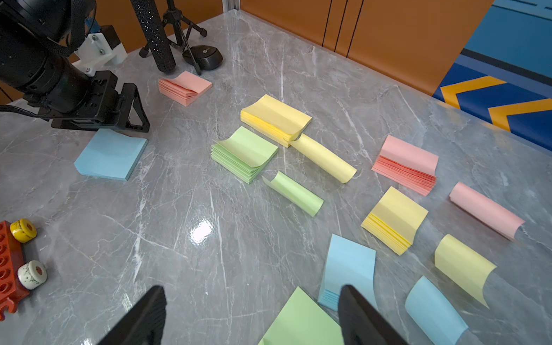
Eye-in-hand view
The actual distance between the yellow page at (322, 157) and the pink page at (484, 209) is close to 8 in.
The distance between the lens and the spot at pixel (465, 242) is 13 in.
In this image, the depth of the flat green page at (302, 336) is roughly 10 in.
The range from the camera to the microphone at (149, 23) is 16 in.
